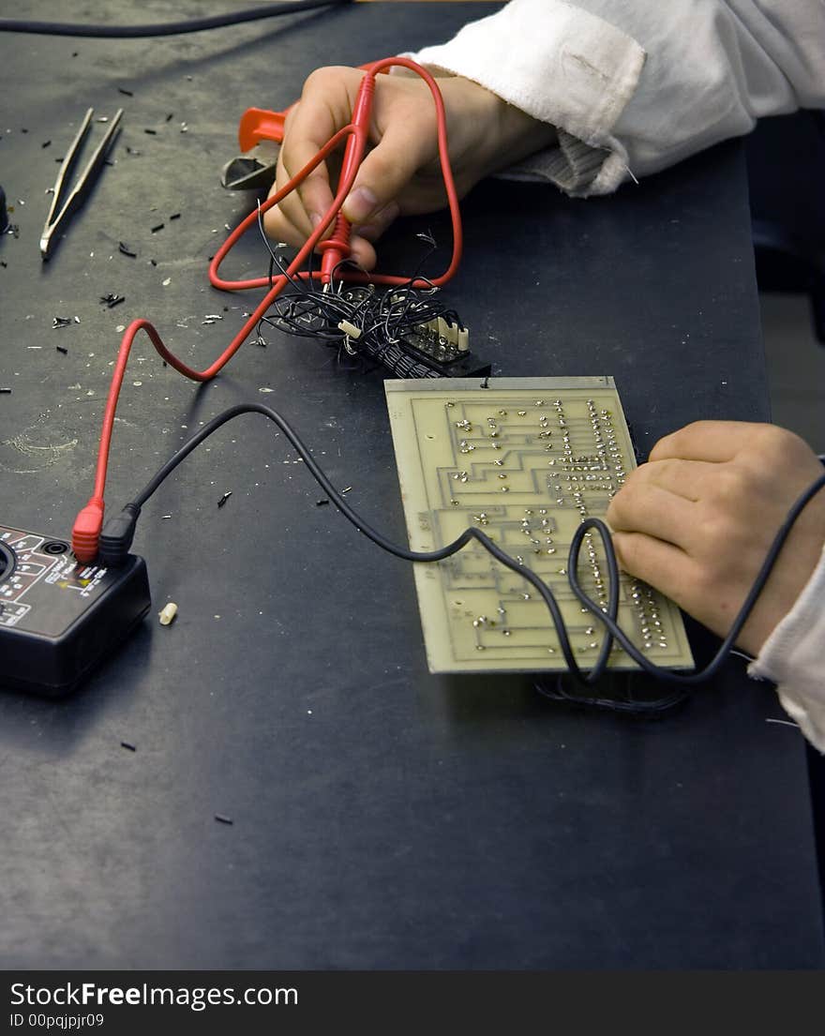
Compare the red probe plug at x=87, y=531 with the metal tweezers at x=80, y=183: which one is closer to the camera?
The red probe plug
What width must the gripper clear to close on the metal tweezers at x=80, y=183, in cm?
2 centimeters
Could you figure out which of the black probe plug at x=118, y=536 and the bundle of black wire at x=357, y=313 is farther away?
The bundle of black wire
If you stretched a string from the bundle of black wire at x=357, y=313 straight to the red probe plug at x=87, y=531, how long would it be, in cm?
24 centimeters
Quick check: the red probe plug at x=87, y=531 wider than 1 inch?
No
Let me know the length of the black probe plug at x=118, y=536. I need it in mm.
34 millimeters
